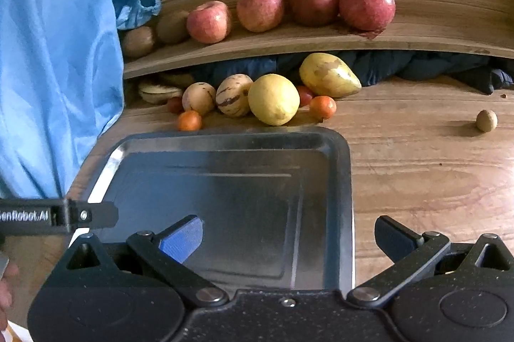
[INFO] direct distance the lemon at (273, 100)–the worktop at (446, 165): 0.185 metres
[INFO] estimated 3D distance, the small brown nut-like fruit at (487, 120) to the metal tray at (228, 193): 0.287 metres
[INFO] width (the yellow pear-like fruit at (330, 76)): 0.065 metres
